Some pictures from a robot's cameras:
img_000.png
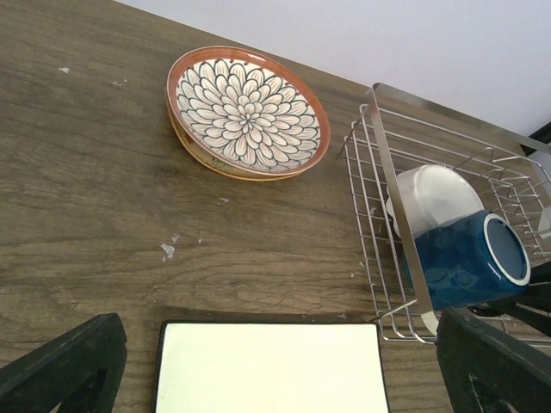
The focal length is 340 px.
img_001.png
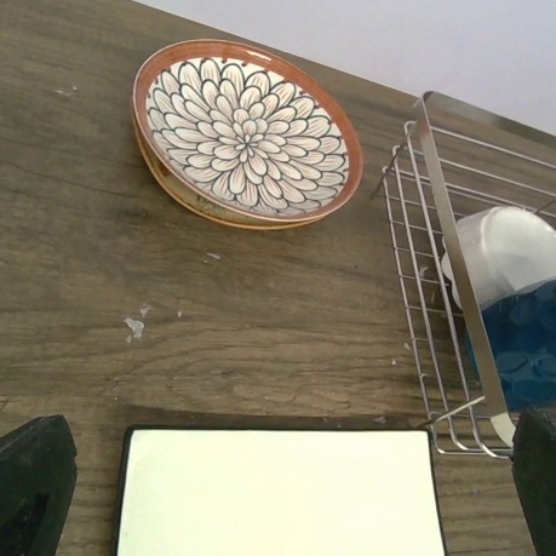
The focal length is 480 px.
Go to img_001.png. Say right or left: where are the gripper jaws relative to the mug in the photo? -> Left.
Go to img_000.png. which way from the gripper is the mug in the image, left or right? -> Right.
